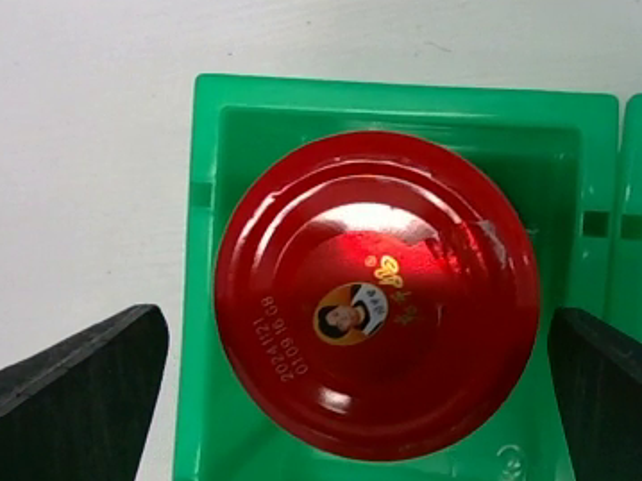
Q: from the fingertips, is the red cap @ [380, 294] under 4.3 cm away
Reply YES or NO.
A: YES
